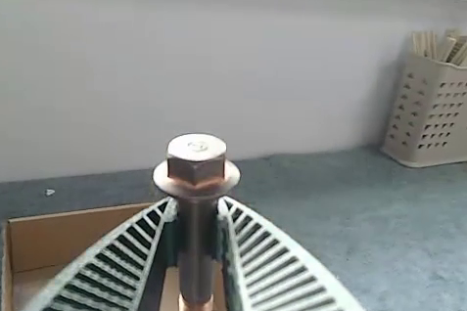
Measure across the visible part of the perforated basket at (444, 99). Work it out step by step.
Real size: about 15.2 cm
Edges: (427, 165), (456, 66)
Size in the image = sqrt((456 - 427)^2 + (165 - 66)^2) = 103 px
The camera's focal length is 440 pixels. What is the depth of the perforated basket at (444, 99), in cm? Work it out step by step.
Depth = focal length * real size / size in the image = 440 * 15.2 / 103 = 64.9 cm
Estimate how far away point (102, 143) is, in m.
0.512
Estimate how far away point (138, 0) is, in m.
0.453
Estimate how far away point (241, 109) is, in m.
0.565
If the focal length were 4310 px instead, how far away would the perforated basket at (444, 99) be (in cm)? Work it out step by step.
Depth = focal length * real size / size in the image = 4310 * 15.2 / 103 = 636.0 cm
